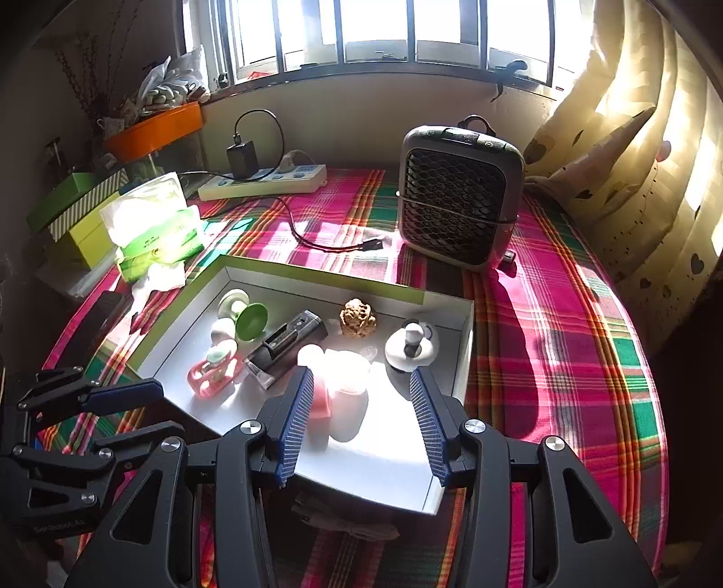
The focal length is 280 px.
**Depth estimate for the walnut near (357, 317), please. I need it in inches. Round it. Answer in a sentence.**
The camera is 8 inches from the walnut near (357, 317).

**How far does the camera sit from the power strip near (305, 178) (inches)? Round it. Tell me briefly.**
16 inches.

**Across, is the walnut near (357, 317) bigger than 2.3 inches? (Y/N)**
N

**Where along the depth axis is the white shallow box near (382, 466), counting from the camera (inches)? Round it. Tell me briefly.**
Roughly 6 inches.

